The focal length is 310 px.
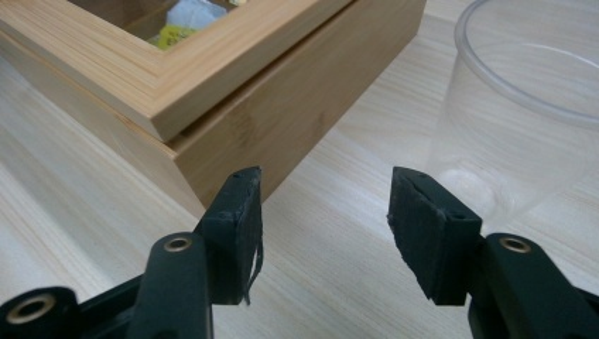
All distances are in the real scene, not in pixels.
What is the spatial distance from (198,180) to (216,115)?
2.6 centimetres

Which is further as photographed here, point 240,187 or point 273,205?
point 273,205

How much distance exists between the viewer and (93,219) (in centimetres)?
17.4

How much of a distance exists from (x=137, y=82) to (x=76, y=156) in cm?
14.4

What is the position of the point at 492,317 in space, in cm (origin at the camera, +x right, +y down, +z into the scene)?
(4.0, 3.0, 6.2)

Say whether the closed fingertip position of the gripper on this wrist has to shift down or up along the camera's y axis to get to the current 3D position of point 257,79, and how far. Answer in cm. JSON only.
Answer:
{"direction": "up", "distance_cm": 4.2}

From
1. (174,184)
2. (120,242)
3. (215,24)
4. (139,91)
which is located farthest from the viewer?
(120,242)

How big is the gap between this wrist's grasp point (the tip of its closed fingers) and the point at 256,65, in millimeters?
51

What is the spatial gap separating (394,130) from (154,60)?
14.8 cm

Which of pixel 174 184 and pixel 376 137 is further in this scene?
pixel 376 137

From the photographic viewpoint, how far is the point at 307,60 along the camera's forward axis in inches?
5.49

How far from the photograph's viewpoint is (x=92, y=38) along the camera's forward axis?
0.11 m

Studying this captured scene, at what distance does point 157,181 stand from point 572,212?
0.22 meters

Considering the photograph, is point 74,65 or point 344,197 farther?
point 344,197

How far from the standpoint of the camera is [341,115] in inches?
8.13

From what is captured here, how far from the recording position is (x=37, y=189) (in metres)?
0.19

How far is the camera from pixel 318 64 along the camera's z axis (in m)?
0.15

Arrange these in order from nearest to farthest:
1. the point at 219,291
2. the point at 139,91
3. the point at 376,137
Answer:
the point at 219,291, the point at 139,91, the point at 376,137

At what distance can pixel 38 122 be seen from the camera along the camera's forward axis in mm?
223

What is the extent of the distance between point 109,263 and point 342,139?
0.15m

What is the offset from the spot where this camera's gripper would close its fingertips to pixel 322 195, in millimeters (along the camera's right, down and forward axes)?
(5, 9, 63)

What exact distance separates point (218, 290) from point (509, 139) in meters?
0.11

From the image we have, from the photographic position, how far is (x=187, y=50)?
10.7 centimetres

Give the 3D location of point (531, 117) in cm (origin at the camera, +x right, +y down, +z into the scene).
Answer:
(7.5, -1.6, 9.8)

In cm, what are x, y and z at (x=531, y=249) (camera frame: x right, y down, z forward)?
(4.8, 1.7, 6.3)

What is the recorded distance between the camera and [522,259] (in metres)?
0.06

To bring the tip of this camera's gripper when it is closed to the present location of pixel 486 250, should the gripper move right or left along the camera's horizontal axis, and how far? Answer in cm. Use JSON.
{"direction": "right", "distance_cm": 3.1}
